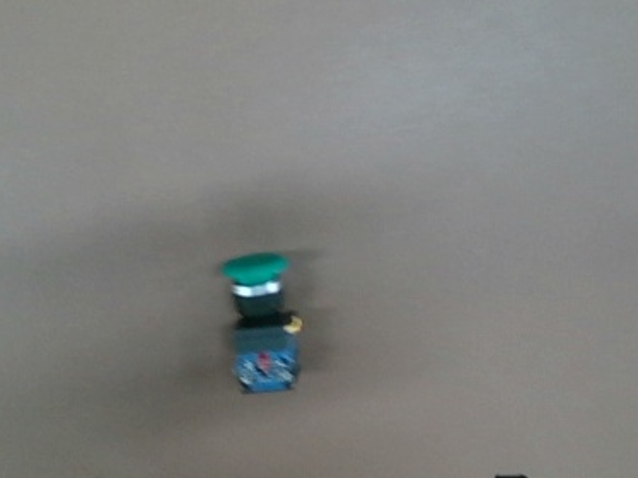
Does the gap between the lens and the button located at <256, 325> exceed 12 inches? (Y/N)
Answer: Y.
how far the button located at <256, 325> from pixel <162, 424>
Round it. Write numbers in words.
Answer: Four inches.
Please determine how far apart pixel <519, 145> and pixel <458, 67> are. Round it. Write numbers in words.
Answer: Two inches.
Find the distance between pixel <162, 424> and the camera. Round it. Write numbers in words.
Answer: Seventeen inches.
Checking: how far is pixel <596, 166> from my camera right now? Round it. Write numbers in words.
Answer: Fifteen inches.
